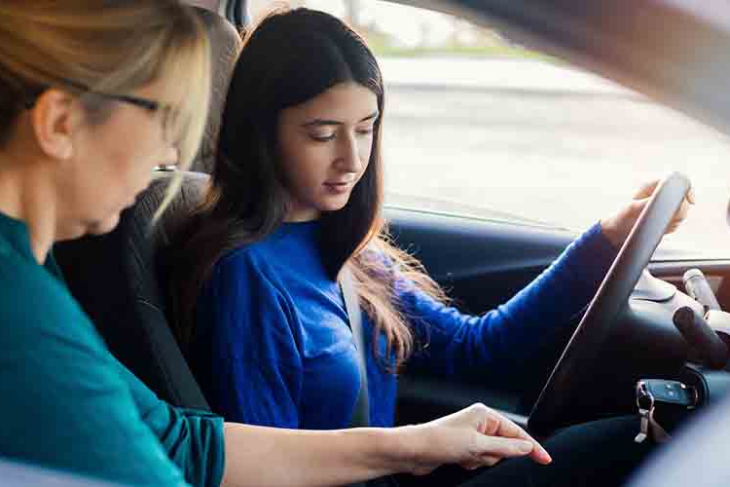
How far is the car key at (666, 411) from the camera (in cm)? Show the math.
Endpoints: (635, 402), (698, 402)
Physical size ≈ 9.2 cm
Apparent size = 698 - 635 = 63 px
Focal length ≈ 1130 px
Depth = focal length · physical size / apparent size = 1130 · 9.2 / 63 = 165.0 cm
